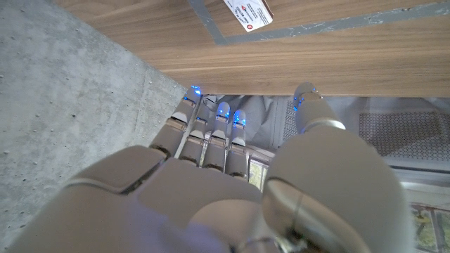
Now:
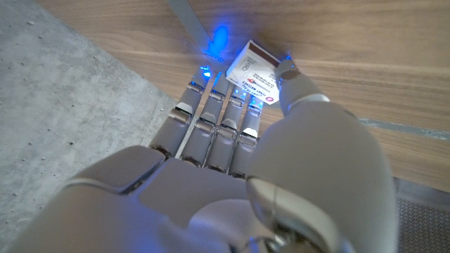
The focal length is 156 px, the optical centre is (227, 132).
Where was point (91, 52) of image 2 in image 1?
[72, 25]
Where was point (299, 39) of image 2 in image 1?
out of view
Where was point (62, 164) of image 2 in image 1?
[70, 135]
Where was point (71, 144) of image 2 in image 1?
[74, 116]
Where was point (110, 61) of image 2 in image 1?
[92, 34]
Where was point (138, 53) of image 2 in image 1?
[119, 13]
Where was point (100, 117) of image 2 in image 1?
[94, 89]
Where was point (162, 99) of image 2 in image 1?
[148, 72]
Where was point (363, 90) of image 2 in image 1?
out of view
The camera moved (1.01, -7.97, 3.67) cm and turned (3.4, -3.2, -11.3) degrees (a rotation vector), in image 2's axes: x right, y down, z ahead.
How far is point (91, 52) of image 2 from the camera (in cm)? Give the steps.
In image 1: (72, 25)
Lens distortion: small, but non-square pixels can throw off triangulation
Estimated depth ≈ 25.7 cm
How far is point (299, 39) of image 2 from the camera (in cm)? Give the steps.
In image 1: out of view, so can't triangulate
Estimated depth ≈ 10.3 cm
